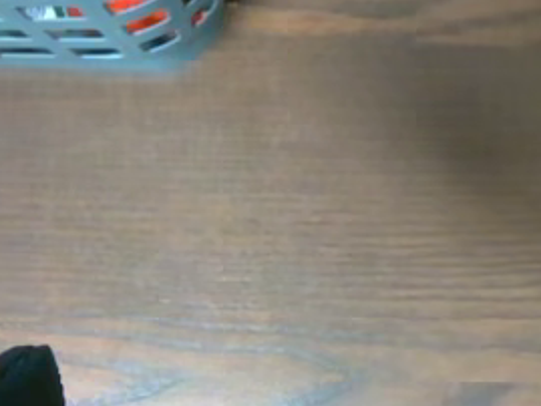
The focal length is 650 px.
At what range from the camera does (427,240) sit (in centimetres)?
33.0

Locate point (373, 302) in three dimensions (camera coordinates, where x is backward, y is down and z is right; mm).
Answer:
(-328, 50, 52)

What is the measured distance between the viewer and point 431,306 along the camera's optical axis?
32.3 centimetres

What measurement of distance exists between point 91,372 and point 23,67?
0.549 feet

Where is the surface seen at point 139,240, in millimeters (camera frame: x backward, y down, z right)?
(-353, 18, -63)

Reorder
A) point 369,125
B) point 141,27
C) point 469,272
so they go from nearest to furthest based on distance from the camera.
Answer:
point 141,27 < point 469,272 < point 369,125

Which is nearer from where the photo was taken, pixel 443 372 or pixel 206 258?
pixel 443 372

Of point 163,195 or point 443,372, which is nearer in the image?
point 443,372

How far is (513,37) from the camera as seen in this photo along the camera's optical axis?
346 millimetres

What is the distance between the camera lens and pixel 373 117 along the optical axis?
34.8 centimetres

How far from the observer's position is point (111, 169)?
364 millimetres

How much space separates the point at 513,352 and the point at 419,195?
92 millimetres

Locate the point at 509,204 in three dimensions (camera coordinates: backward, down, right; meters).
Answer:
(-0.327, 0.001, 0.125)

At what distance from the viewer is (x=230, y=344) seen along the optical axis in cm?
33.5

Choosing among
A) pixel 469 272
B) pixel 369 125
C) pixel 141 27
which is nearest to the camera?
pixel 141 27

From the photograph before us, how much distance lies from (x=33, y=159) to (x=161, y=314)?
0.11 m

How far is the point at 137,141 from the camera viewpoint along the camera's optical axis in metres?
0.36

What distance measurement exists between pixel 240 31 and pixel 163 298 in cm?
14.9

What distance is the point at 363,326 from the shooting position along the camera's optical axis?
1.071 feet

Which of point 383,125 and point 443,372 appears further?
point 383,125

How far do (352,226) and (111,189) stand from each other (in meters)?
0.13

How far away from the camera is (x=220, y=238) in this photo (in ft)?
1.14

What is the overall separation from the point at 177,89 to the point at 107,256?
94 mm
